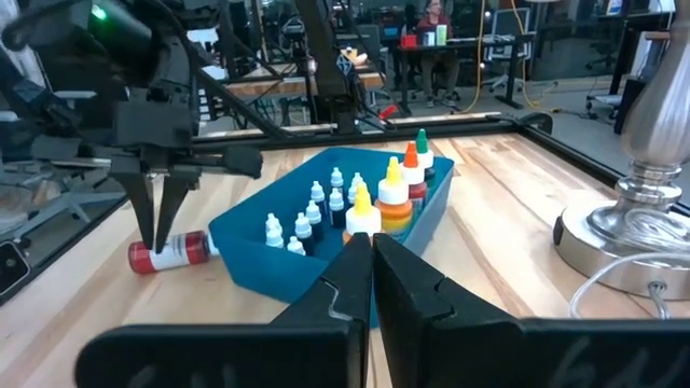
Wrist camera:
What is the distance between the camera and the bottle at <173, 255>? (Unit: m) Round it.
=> The distance between the lens and the bottle at <173, 255> is 0.37 m.
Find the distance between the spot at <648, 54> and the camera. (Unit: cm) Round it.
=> The distance between the lens and the spot at <648, 54> is 273 cm.
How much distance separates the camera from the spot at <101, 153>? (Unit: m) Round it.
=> The depth of the spot at <101, 153> is 0.31 m.
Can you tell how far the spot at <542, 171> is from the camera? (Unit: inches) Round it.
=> The estimated depth of the spot at <542, 171> from the camera is 22 in.
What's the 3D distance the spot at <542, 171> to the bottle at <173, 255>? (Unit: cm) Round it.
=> The distance separating the spot at <542, 171> and the bottle at <173, 255> is roughly 53 cm.
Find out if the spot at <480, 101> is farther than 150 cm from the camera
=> yes
